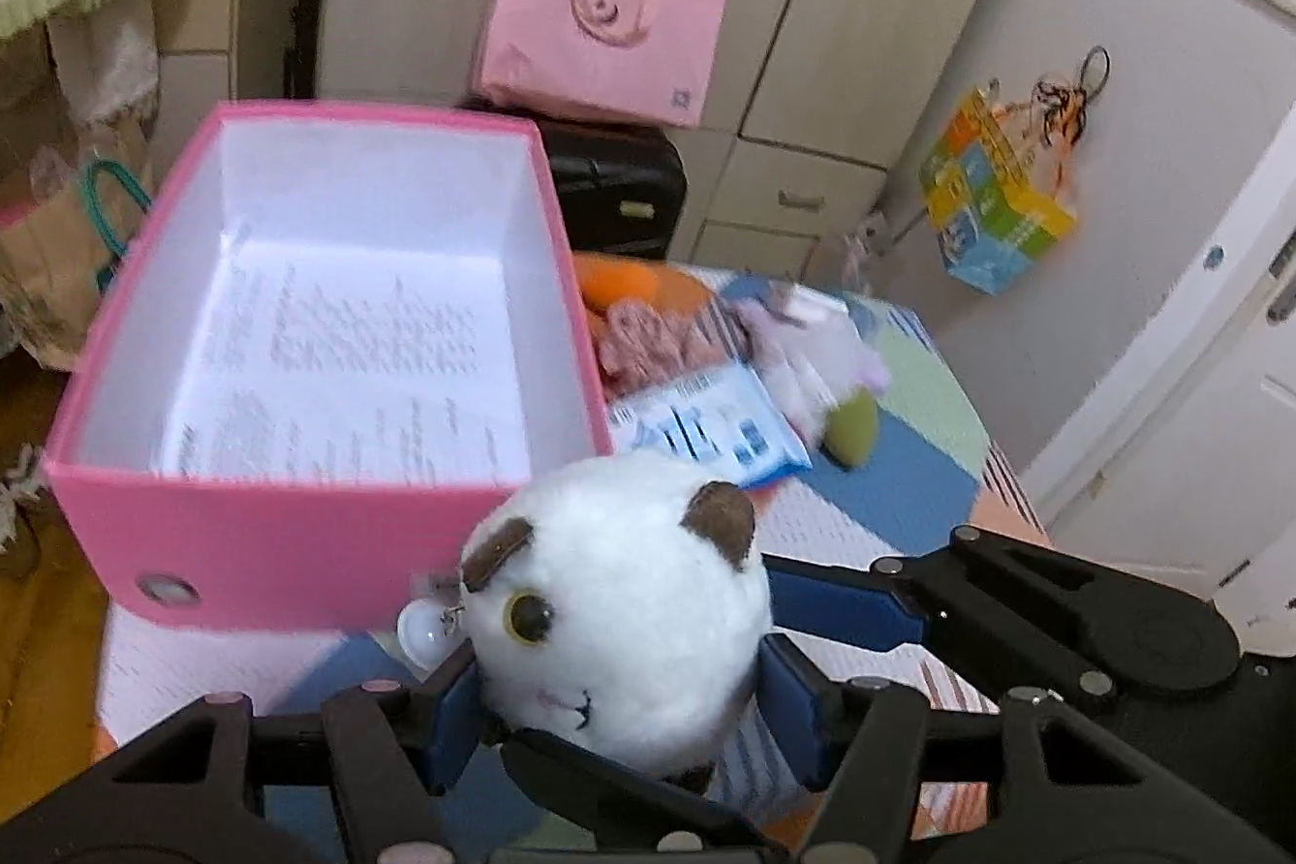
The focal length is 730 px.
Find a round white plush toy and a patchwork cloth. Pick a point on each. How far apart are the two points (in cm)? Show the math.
Round white plush toy: pixel (634, 584), depth: about 12.6 cm
Patchwork cloth: pixel (906, 487), depth: about 46.0 cm
Difference in the image plane: about 18.8 cm
Depth difference = 46.0 - 12.6 = 33.4 cm
Total distance = sqrt(difference in the image plane^2 + depth difference^2) = sqrt(18.8^2 + 33.4^2) = 38.3 cm
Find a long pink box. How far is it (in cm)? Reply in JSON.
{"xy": [305, 555], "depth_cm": 24.3}
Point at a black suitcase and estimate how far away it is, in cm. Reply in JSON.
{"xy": [615, 177], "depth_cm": 93.2}
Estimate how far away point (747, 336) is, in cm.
51.6
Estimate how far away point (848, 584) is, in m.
0.17
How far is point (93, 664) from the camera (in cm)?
81.5
